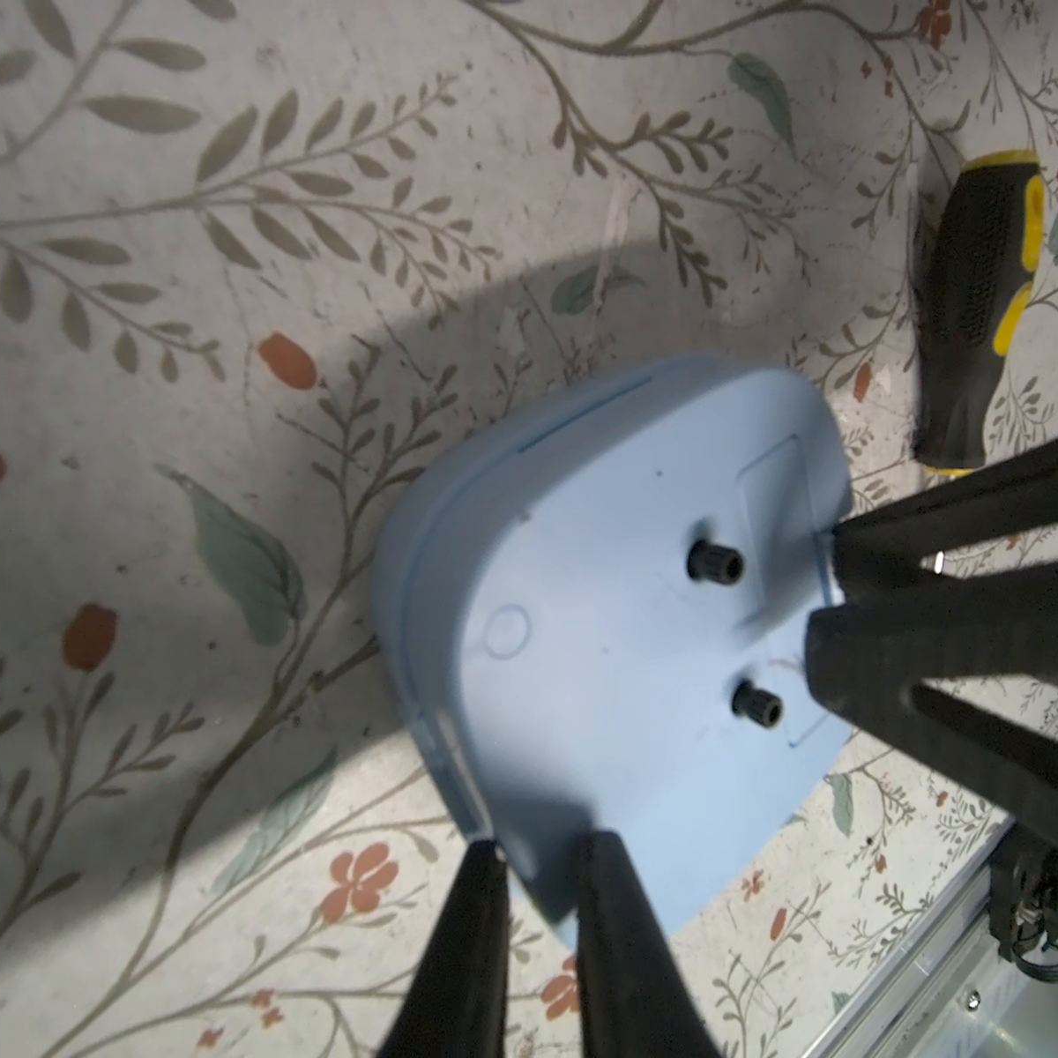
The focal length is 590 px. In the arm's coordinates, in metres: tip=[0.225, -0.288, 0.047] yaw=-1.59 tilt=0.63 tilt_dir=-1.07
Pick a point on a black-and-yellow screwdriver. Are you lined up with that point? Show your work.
Black-and-yellow screwdriver: pixel (973, 303)
Spot straight below the gripper: (535, 865)
Error right in the picture ≈ 0.151 m
Error up in the picture ≈ 0.096 m
Picture right, in the arm's axes = (cos(yaw), sin(yaw)) = (cos(-1.59), sin(-1.59)) = (-0.019, -1.000)
Picture up, in the arm's axes = (-sin(yaw), cos(yaw)) = (1.000, -0.019)
Move = error right × picture right + error up × picture up = 0.151 × (-0.019, -1.000) + 0.096 × (1.000, -0.019) = (0.093, -0.153) m
Goal = tip + move = (0.225, -0.288) + (0.093, -0.153) = (0.318, -0.441) m
Length of the move = √(0.093² + (-0.153)²) = 0.179 m
Lined up (within 0.02 m)? 0.179 ≥ 0.02, so no
